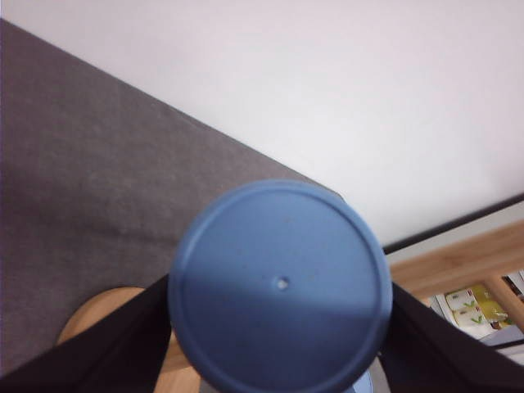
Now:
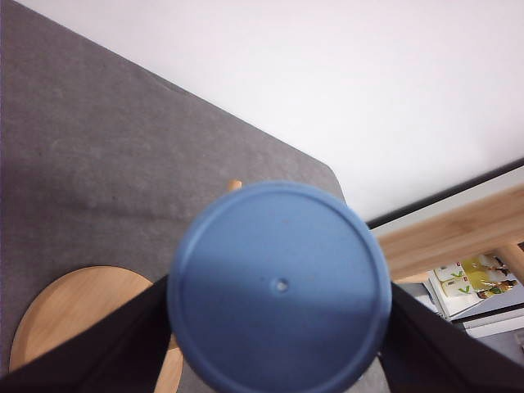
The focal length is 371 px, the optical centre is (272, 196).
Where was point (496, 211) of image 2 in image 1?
[480, 249]
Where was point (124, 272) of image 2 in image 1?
hidden
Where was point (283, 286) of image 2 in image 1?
moved
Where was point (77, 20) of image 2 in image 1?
[115, 64]
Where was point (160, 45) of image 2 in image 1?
[187, 86]
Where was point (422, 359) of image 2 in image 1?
on the gripper
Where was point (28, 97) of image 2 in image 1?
[72, 134]
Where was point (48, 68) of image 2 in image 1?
[89, 108]
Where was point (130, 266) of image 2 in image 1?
hidden
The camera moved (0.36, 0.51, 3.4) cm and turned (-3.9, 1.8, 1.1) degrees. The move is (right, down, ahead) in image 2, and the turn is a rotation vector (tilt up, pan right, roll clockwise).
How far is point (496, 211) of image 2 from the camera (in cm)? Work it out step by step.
Same point in image 1: (480, 249)
Lens distortion: small
With the camera's turn undone = (480, 249) rotated by (3.9, -1.8, -1.1) degrees = (464, 219)
Shift in x = 464 - 496 = -32 px
Pixels from centre = 464 - 272 = 192 px
Depth = (focal length * move right - pixels from centre * move ahead) / shift = (371 * 0.36 - 192 * 3.4) / (-32) = (133.56 - 652.8) / (-32) = -519.24 / (-32) = 16.2 cm
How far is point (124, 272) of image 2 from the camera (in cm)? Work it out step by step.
Same point in image 1: hidden, so can't triangulate
Depth by eye ≈ 35.2 cm
